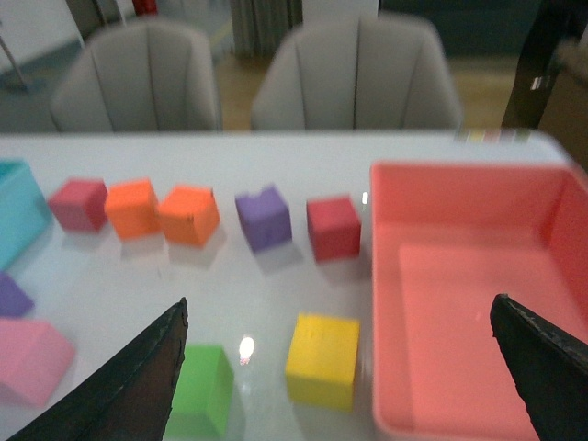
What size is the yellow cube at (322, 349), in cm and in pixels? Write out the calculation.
True size ≈ 8.6 cm
Endpoints: (316, 405), (327, 316)
Apparent size = √((327 − 316)² + (405 − 316)²) = 90 px
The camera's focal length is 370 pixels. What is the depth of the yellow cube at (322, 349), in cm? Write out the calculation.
Depth = focal length × true size ÷ apparent size = 370 × 8.6 ÷ 90 = 35.4 cm
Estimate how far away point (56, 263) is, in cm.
55.0
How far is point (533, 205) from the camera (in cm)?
48.0
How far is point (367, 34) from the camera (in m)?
0.887
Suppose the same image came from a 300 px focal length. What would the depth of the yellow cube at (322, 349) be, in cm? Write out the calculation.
Depth = focal length × true size ÷ apparent size = 300 × 8.6 ÷ 90 = 28.7 cm
